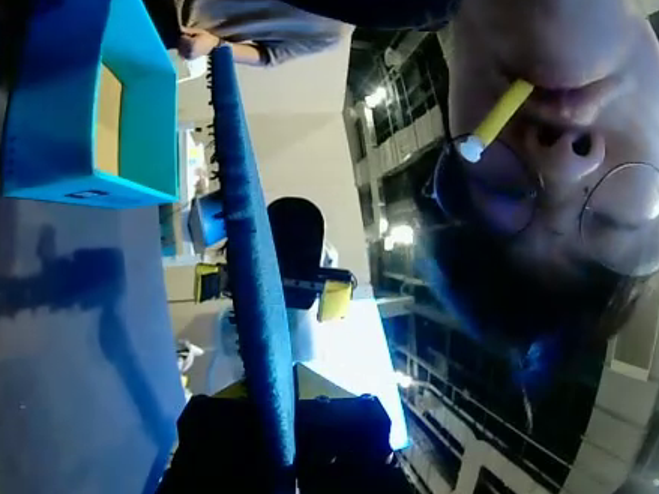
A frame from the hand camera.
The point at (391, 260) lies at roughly 608 centimeters from the camera.
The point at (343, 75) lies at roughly 241 centimeters from the camera.
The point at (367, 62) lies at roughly 569 centimeters from the camera.
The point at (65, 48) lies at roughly 21 centimeters from the camera.
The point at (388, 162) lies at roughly 596 centimeters from the camera.
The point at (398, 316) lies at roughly 594 centimeters from the camera.
